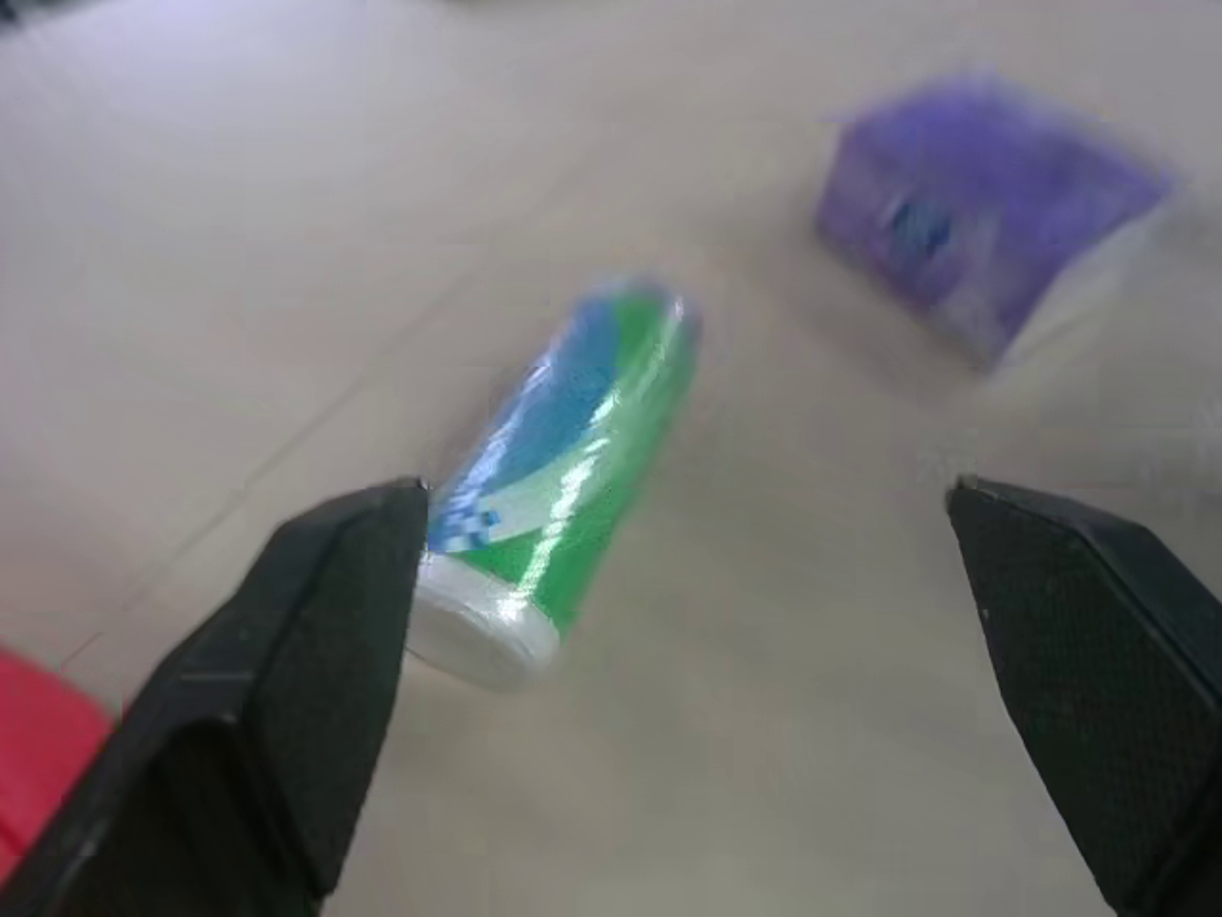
the can how wide
Report lengths in inches.
About 1.8 inches
Can u tell how long the can is
Report lengths in inches.
About 5.6 inches
What's the camera's distance to the can? Report lengths in inches.
About 8.4 inches
Estimate the camera's range to the purple packet. Report lengths in inches.
About 10.8 inches
